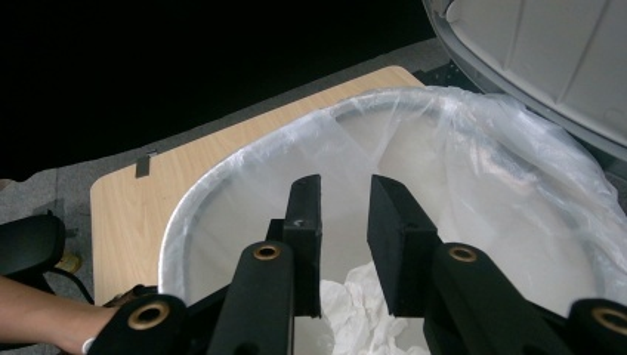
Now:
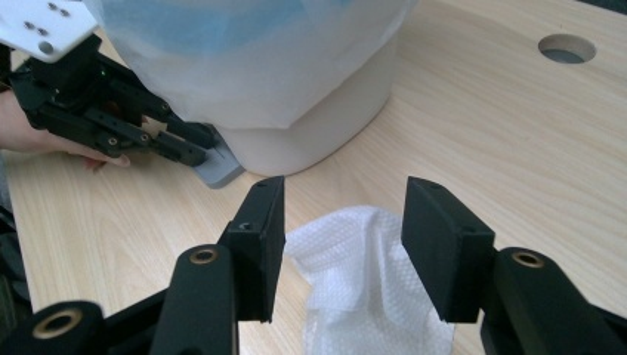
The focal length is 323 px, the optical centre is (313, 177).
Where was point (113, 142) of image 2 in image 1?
out of view
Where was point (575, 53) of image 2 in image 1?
out of view
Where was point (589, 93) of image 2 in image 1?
out of view
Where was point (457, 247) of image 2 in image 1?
on the gripper
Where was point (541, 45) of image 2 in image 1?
out of view
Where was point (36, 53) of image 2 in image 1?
out of view
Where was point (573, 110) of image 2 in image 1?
out of view
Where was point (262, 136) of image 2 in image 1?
out of view
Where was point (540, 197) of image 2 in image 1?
out of view
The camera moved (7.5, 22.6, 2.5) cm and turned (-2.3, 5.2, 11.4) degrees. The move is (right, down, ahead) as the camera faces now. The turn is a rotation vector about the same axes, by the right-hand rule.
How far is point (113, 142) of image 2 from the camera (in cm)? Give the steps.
Match in image 1: out of view, so can't triangulate
Depth ≈ 24.6 cm
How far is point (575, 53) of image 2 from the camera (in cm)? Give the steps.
Match in image 1: out of view, so can't triangulate
Depth ≈ 33.2 cm
